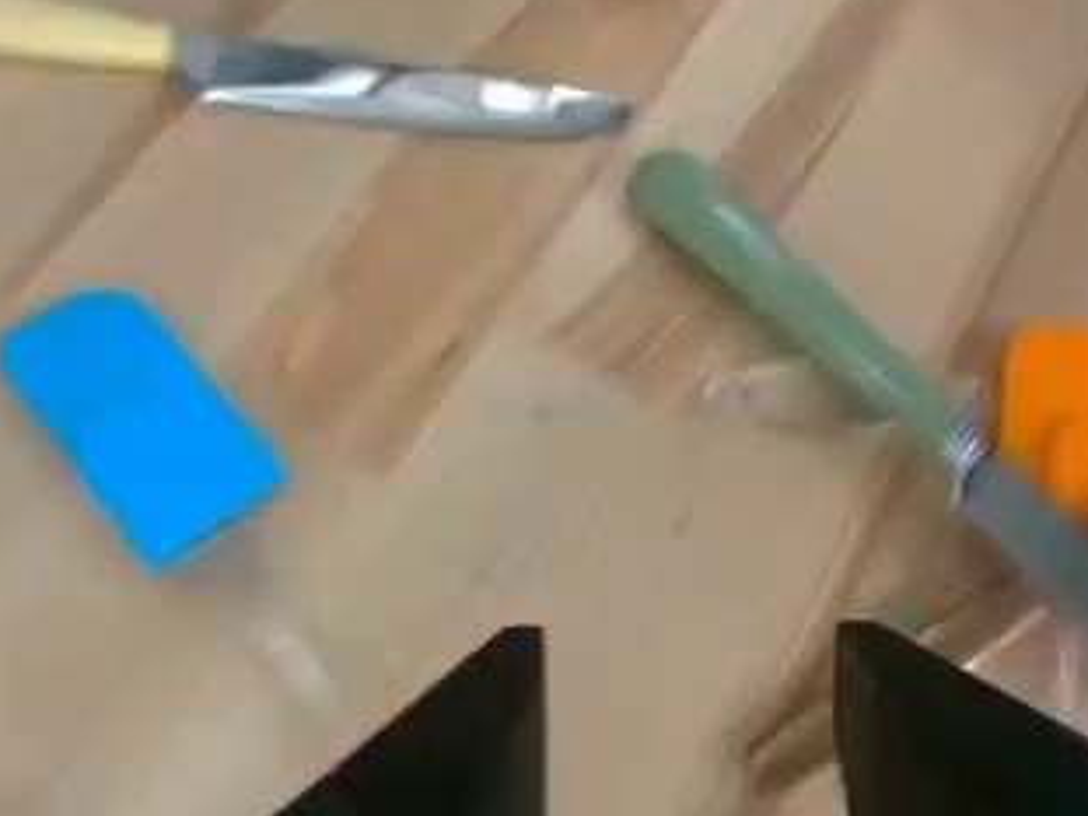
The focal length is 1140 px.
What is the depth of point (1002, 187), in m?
0.302
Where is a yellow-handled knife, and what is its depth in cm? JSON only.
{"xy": [85, 26], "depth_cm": 25.0}
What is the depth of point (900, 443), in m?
0.271
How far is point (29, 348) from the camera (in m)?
0.230
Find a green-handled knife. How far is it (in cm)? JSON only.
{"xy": [995, 471], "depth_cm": 25.6}
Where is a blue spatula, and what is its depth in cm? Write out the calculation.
Pixel: (138, 422)
Edge pixels: (52, 304), (321, 654)
Span in the image = √((321 - 52)² + (654 - 304)²) = 441 px
True span ≈ 9.1 cm
Distance from the camera = focal length × true span / span in the image = 1140 × 9.1 / 441 = 23.5 cm
